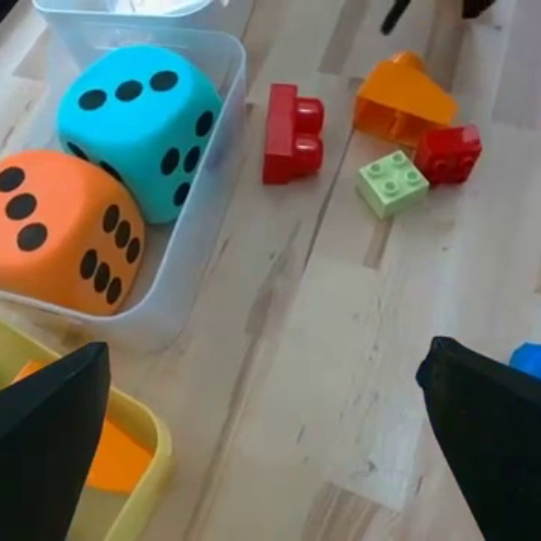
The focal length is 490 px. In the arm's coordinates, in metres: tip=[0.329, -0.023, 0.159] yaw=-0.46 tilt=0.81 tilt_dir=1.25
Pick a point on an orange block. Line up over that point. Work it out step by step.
Orange block: pixel (403, 104)
Where the gripper would land: (284, 449)
Offset right in the picture ≈ 0.090 m
Offset up in the picture ≈ 0.208 m
Picture right, in the arm's axes = (cos(yaw), sin(yaw)) = (cos(-0.46), sin(-0.46)) = (0.896, -0.444)
Picture up, in the arm's axes = (-sin(yaw), cos(yaw)) = (0.444, 0.896)
Move = offset right × picture right + offset up × picture up = 0.090 × (0.896, -0.444) + 0.208 × (0.444, 0.896) = (0.173, 0.146) m
New position = tip + move = (0.329, -0.023) + (0.173, 0.146) = (0.502, 0.123) m
Length of the move = √(0.173² + 0.146²) = 0.226 m
Already lined up (within 0.02 m)? 0.226 ≥ 0.02, so no
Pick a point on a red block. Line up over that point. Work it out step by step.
Red block: pixel (296, 113)
Where the gripper would land: (284, 449)
Offset right in the picture ≈ 0.021 m
Offset up in the picture ≈ 0.214 m
Picture right, in the arm's axes = (cos(yaw), sin(yaw)) = (cos(-0.46), sin(-0.46)) = (0.896, -0.444)
Picture up, in the arm's axes = (-sin(yaw), cos(yaw)) = (0.444, 0.896)
Move = offset right × picture right + offset up × picture up = 0.021 × (0.896, -0.444) + 0.214 × (0.444, 0.896) = (0.114, 0.182) m
New position = tip + move = (0.329, -0.023) + (0.114, 0.182) = (0.443, 0.159) m
Length of the move = √(0.114² + 0.182²) = 0.215 m
Already lined up (within 0.02 m)? 0.215 ≥ 0.02, so no
